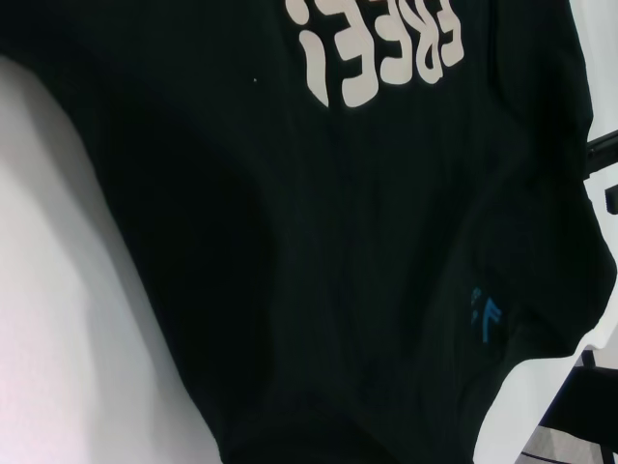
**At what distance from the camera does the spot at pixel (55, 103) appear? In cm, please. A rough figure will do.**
16 centimetres from the camera.

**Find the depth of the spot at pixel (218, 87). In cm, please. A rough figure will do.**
17 centimetres or so.

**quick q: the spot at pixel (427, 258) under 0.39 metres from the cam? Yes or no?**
yes

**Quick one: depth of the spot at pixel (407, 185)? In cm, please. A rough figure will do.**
Somewhere near 29 centimetres.

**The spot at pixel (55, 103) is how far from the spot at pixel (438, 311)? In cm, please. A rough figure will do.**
20 centimetres

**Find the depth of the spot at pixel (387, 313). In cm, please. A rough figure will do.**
Looks like 26 centimetres.

